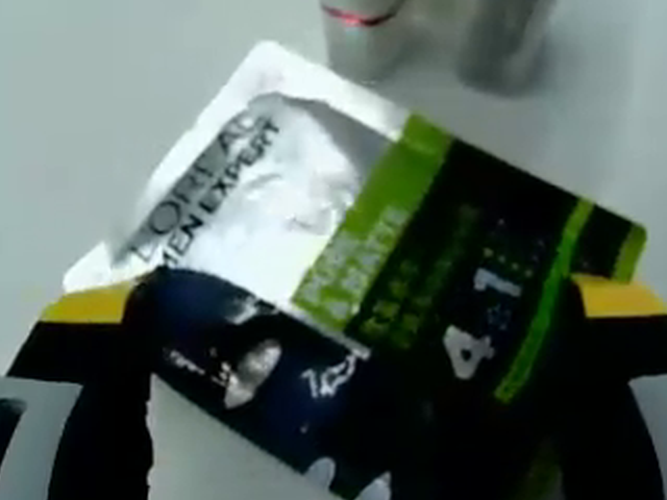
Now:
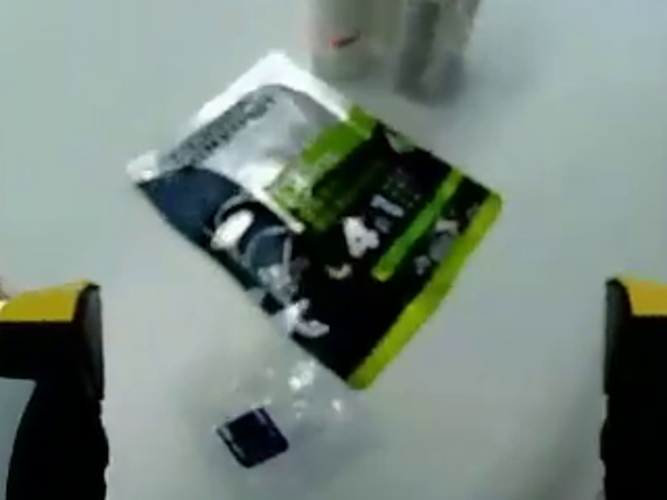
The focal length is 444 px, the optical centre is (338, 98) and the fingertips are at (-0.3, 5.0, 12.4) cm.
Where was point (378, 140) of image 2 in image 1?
[458, 171]
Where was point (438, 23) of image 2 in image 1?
out of view
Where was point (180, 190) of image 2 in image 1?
[157, 311]
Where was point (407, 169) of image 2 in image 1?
[512, 218]
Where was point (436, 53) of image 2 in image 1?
[538, 18]
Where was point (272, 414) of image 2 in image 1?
out of view
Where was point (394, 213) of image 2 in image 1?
[510, 293]
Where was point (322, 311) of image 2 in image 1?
[425, 473]
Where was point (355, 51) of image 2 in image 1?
[396, 23]
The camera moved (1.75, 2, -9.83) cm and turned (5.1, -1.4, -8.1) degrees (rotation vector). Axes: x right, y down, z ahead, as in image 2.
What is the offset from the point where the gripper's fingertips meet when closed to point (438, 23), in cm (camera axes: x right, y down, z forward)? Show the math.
In image 1: out of view, so can't triangulate
Depth ≈ 21.2 cm
Right of the camera ≈ 4.9 cm
Down from the camera ≈ -3.7 cm
From the fingertips = (right, down, depth) - fingertips = (4.9, -3.7, 21.2) - (-0.3, 5.0, 12.4) = (5.2, -8.7, 8.8) cm
Would closing now pinch that exact spot? no
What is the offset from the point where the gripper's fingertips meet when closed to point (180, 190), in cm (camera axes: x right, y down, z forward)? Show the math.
In image 1: (157, 311)
Lens distortion: too large to triangulate
Depth ≈ 20.8 cm
Right of the camera ≈ -7.9 cm
Down from the camera ≈ 4.6 cm
From the fingertips = (right, down, depth) - fingertips = (-7.9, 4.6, 20.8) - (-0.3, 5.0, 12.4) = (-7.6, -0.4, 8.4) cm
Would closing now pinch that exact spot? no
